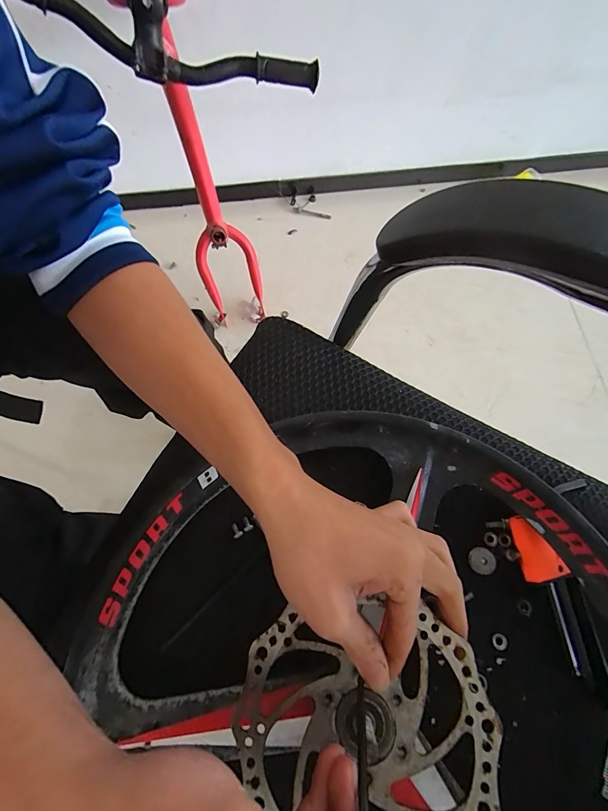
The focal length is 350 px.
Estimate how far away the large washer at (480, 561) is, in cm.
30.6
